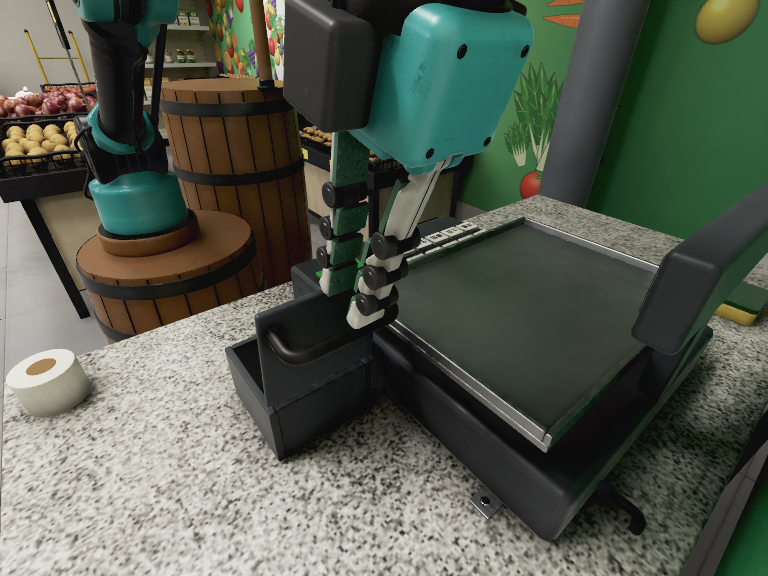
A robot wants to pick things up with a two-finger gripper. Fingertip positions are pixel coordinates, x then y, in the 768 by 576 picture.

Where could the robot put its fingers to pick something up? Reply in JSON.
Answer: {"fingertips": [[8, 408], [94, 366]]}

